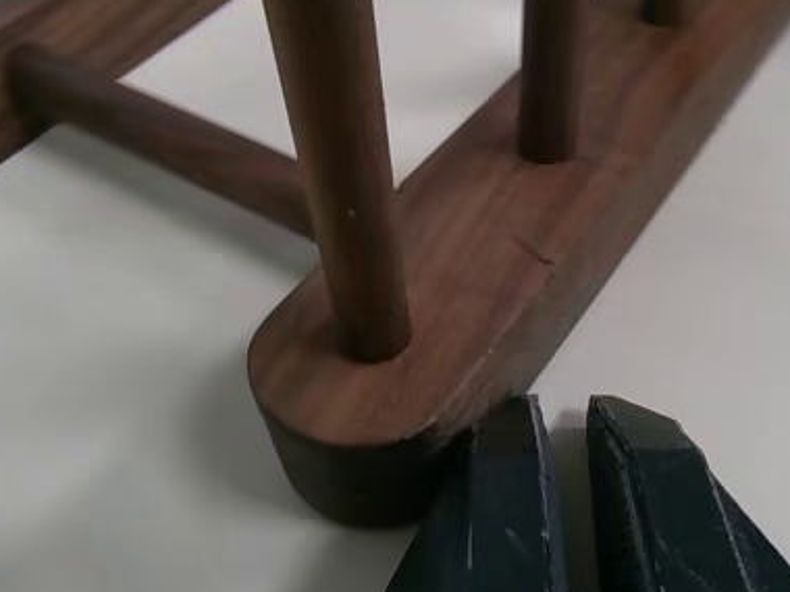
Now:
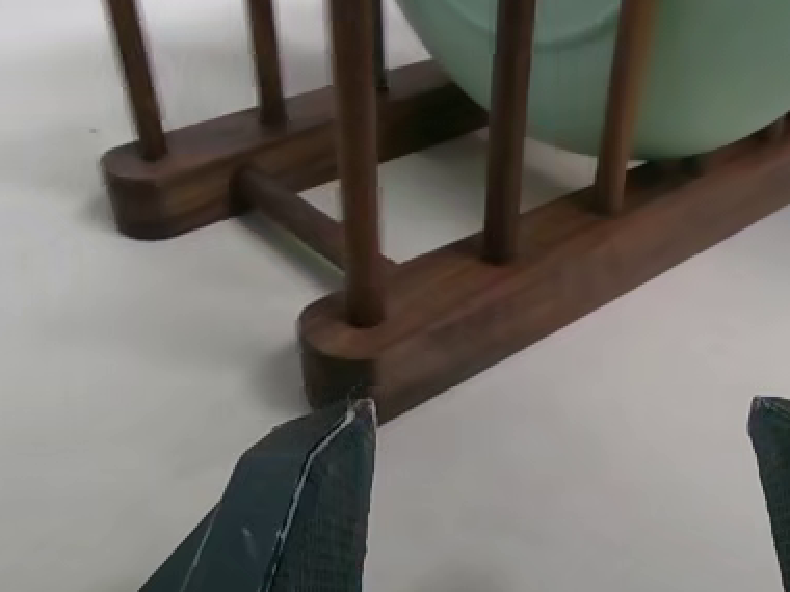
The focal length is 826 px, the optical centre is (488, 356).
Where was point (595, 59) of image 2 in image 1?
out of view
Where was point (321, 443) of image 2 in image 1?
on the gripper
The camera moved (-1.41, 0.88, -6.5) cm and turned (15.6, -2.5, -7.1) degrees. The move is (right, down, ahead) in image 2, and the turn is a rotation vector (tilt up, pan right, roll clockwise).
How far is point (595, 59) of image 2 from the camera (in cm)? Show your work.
Match in image 1: out of view, so can't triangulate
Estimated depth ≈ 19.7 cm
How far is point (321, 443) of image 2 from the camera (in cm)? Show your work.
Match in image 1: it moves with the camera, so can't triangulate
Estimated depth ≈ 8.5 cm
